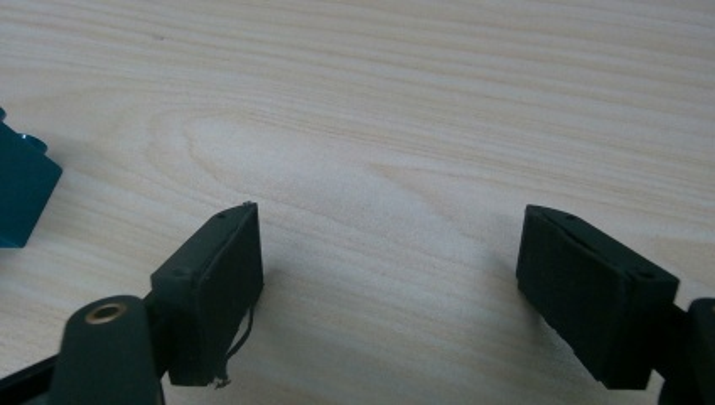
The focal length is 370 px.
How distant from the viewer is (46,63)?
149mm

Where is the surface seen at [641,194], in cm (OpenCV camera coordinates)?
(9.1, -0.2, 11.6)

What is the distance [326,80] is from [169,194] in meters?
0.071

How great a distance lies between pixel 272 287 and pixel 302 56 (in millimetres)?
96

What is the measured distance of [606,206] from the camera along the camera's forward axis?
11.4 centimetres

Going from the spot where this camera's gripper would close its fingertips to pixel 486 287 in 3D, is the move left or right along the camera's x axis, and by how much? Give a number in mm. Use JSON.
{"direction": "right", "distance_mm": 27}

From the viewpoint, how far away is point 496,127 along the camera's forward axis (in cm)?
13.1

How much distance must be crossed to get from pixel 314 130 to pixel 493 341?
0.087 m

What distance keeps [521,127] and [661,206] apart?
0.049 metres

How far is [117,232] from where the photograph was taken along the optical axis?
0.111 meters

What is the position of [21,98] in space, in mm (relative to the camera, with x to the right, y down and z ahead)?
(-128, -39, 139)

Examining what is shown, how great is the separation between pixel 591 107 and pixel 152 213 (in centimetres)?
15.7

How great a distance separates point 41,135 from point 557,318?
0.171 meters

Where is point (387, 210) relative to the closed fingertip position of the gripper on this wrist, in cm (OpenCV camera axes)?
(0.1, -0.4, 0.2)

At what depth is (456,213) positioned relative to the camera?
114mm

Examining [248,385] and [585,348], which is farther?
[248,385]

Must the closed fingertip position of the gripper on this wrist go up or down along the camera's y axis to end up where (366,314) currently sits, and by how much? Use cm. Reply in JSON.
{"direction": "down", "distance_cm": 2.4}

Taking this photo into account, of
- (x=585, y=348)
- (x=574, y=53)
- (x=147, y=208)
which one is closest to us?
(x=585, y=348)

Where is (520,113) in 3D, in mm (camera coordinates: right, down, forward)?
(60, -32, 134)

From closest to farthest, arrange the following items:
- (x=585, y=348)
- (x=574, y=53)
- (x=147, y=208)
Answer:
1. (x=585, y=348)
2. (x=147, y=208)
3. (x=574, y=53)

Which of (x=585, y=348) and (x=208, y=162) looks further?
(x=208, y=162)

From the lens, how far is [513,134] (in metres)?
0.129

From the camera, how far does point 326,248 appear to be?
10.8cm

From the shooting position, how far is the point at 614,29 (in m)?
0.157

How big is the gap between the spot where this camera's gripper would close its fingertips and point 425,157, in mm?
28

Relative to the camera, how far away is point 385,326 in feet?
0.319

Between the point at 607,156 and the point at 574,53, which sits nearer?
the point at 607,156
